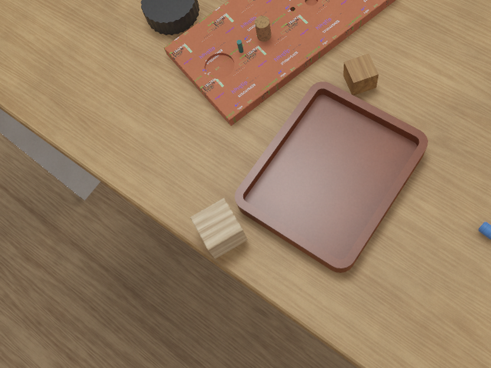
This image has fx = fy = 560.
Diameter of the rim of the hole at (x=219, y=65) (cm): 2.9 centimetres
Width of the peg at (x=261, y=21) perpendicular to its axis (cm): 1.4 centimetres
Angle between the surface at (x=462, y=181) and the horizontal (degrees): 0°
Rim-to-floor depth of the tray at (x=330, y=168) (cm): 1.1 centimetres
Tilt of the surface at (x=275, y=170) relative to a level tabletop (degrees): 0°
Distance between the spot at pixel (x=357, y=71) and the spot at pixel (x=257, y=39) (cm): 10.5 centimetres
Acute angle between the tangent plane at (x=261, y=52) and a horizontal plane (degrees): 0°
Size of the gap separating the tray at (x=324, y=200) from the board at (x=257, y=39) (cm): 2.6 centimetres
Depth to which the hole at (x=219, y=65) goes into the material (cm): 0.4 centimetres
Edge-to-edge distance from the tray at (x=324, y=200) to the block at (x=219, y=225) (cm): 0.7 centimetres
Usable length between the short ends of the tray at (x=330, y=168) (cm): 12.7 centimetres
